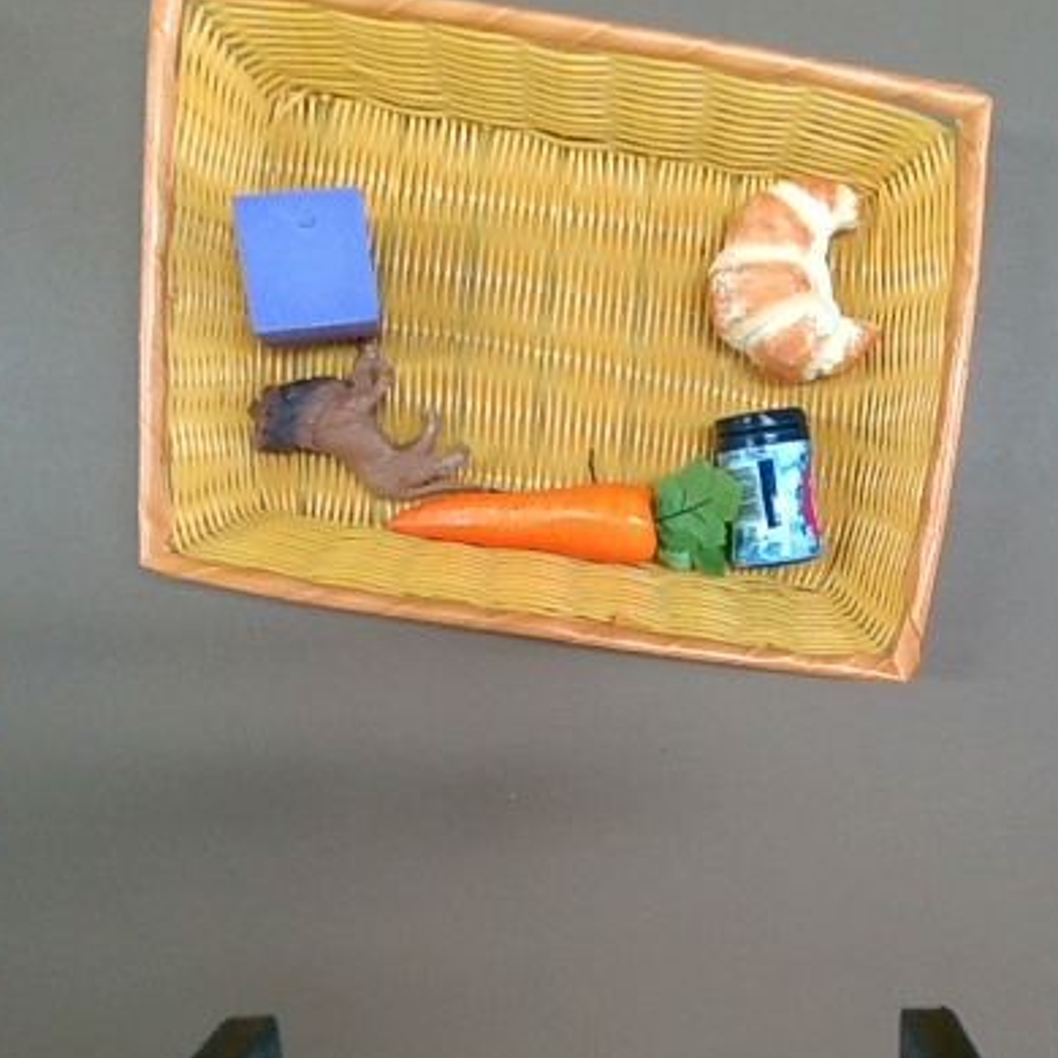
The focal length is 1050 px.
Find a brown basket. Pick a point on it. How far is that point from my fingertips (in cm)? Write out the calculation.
Where the fingertips would meet: pixel (596, 1026), depth ≈ 16.4 cm
Brown basket: pixel (554, 166), depth ≈ 55.1 cm
Forward = object depth − fingertip depth = 55.1 − 16.4 = 38.7 cm
Right of the fingertips ≈ -4.8 cm
Down from the fingertips ≈ -31.2 cm
Total distance = √(forward² + right² + down²) = √(38.7² + (-4.8)² + (-31.2)²) = 49.9 cm
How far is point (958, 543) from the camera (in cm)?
58.3
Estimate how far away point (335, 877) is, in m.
0.592
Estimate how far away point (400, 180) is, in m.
0.547
